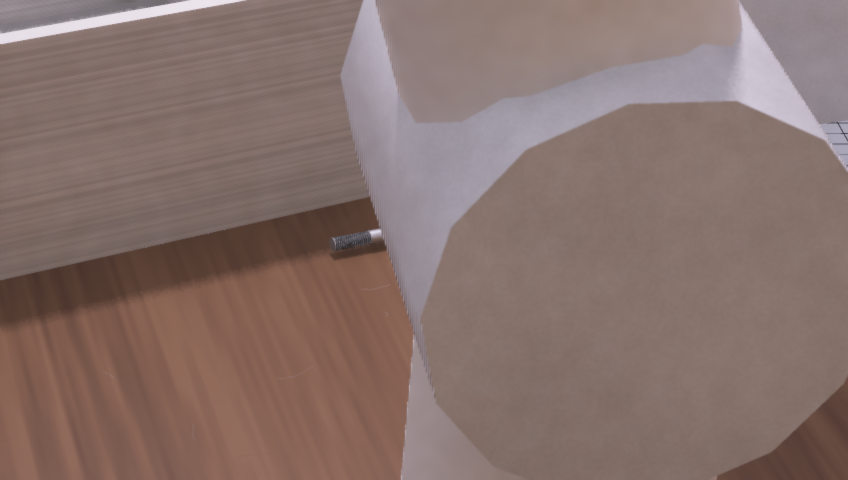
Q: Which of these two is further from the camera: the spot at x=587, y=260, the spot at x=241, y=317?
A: spot at x=241, y=317
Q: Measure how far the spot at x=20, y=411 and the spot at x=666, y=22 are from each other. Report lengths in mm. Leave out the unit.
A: 362
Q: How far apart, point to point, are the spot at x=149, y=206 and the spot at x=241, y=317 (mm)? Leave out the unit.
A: 54
